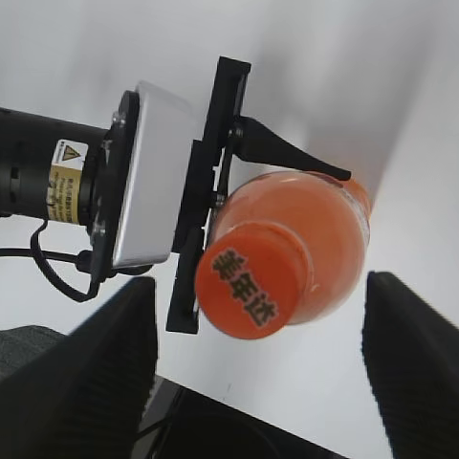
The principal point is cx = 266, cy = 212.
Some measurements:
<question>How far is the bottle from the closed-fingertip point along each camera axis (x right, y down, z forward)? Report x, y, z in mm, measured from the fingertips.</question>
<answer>5, -12, 2</answer>
